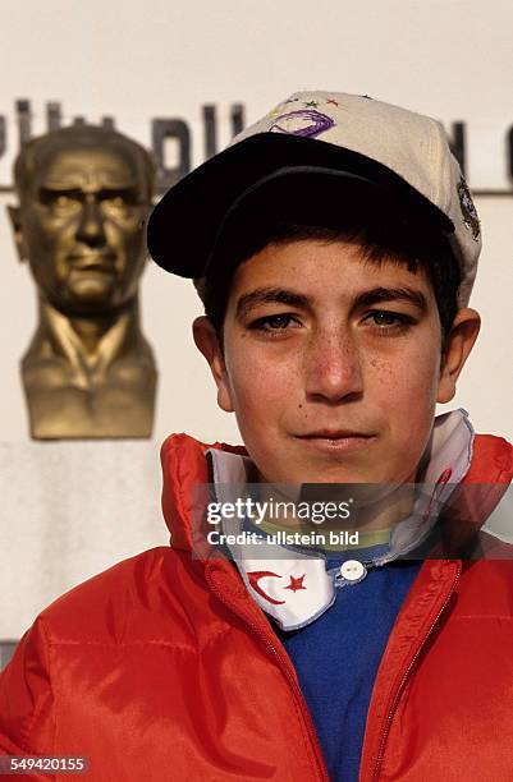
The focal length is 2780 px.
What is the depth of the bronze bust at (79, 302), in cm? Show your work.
Edge pixels: (81, 124), (83, 441)
True span ≈ 33.5 cm
Apparent span = √((83 − 81)² + (441 − 124)²) = 317 px
Distance from the camera = focal length × true span / apparent span = 2780 × 33.5 / 317 = 293.8 cm
